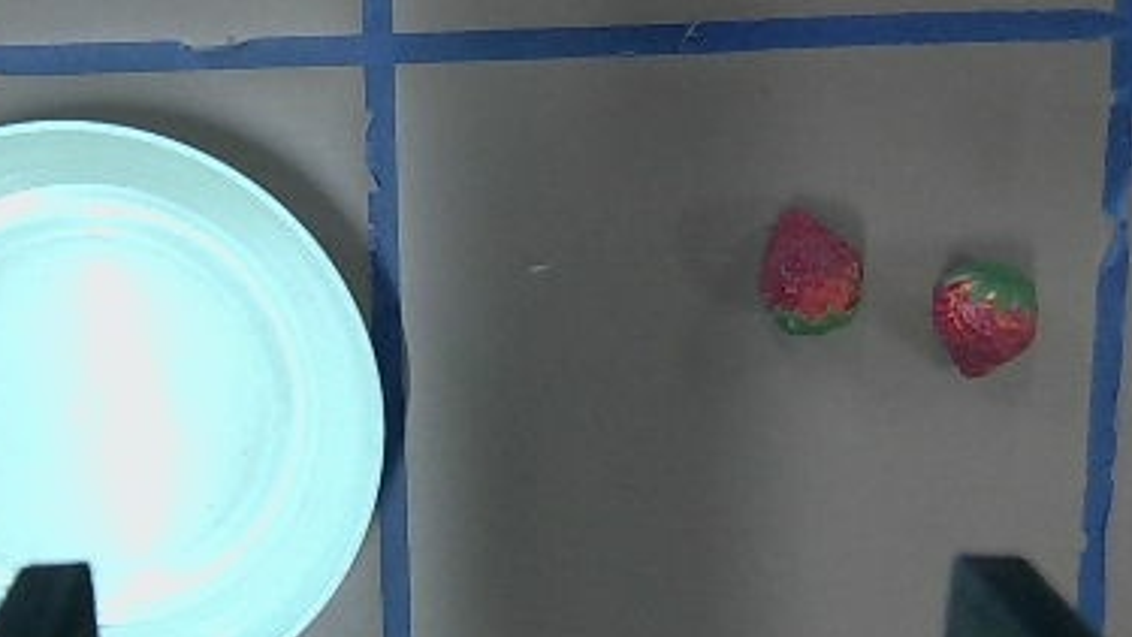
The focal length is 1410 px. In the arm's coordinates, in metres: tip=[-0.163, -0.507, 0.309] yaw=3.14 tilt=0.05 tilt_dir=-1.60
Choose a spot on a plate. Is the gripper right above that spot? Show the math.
Plate: at (67, 339)
Going straight down, the gripper lands at: (473, 232)
Offset right in the picture ≈ -0.134 m
Offset up in the picture ≈ -0.033 m
Picture right, in the arm's axes = (cos(yaw), sin(yaw)) = (cos(3.14), sin(3.14)) = (-1.000, 0.002)
Picture up, in the arm's axes = (-sin(yaw), cos(yaw)) = (-0.002, -1.000)
Move = offset right · picture right + offset up · picture up = -0.134 · (-1.000, 0.002) + (-0.033) · (-0.002, -1.000) = (0.134, 0.033) m
Target = tip + move = (-0.163, -0.507) + (0.134, 0.033) = (-0.029, -0.474) m
Distance to move = √(0.134² + 0.033²) = 0.138 m
Lined up (within 0.02 m)? 0.138 ≥ 0.02, so no
